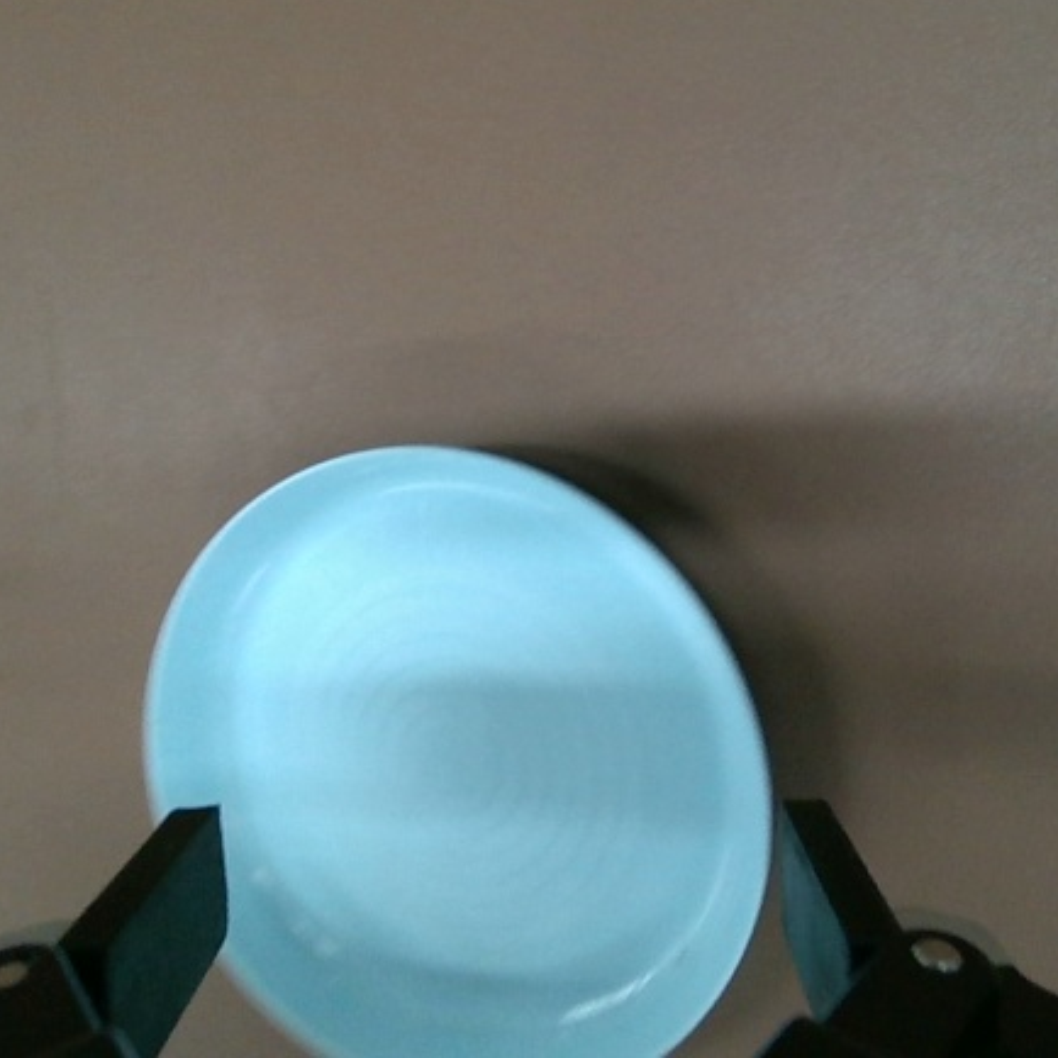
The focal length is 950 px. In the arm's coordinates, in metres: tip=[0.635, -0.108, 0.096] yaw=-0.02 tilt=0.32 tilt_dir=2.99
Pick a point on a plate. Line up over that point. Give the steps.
Plate: pixel (464, 742)
Going straight down, the gripper lands at: (632, 669)
Error right in the picture ≈ -0.051 m
Error up in the picture ≈ -0.026 m
Picture right, in the arm's axes = (cos(yaw), sin(yaw)) = (cos(-0.02), sin(-0.02)) = (1.000, -0.020)
Picture up, in the arm's axes = (-sin(yaw), cos(yaw)) = (0.020, 1.000)
Move = error right × picture right + error up × picture up = -0.051 × (1.000, -0.020) + (-0.026) × (0.020, 1.000) = (-0.052, -0.025) m
Target = tip + move = (0.635, -0.108) + (-0.052, -0.025) = (0.583, -0.133) m
Distance to move = √((-0.052)² + (-0.025)²) = 0.058 m
Already lined up (within 0.02 m)? 0.058 ≥ 0.02, so no
